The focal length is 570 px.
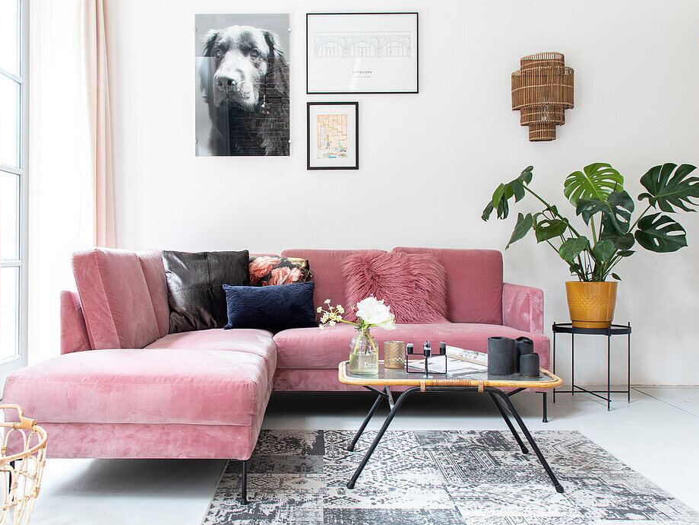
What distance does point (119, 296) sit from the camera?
2.46 m

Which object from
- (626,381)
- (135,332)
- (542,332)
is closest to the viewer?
(135,332)

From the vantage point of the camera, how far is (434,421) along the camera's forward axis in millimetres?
2837

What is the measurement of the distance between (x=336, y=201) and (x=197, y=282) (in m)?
1.11

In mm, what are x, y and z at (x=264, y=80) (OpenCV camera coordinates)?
(-565, -1207, 3815)

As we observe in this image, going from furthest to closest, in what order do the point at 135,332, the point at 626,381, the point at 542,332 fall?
the point at 626,381, the point at 542,332, the point at 135,332

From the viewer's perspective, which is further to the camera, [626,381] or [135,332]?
[626,381]

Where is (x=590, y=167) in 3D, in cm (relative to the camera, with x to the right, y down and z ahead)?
(138, -54, 322)

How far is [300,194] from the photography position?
383 cm

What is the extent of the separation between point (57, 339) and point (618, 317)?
341 centimetres

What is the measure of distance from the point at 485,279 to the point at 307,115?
159 cm

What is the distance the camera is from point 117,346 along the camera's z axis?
240 centimetres

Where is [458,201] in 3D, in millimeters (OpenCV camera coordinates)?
(733, -411, 3806)

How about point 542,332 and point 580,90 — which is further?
point 580,90

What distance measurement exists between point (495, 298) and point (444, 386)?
1.70m

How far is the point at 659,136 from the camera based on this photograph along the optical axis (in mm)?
3758

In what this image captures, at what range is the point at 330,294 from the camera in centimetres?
347

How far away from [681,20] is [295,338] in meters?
3.30

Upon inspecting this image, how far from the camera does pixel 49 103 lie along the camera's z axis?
3185 millimetres

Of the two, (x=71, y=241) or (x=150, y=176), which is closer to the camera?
(x=71, y=241)

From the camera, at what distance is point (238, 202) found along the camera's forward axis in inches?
151

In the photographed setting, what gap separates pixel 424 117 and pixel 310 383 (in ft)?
6.43

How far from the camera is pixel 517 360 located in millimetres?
2071
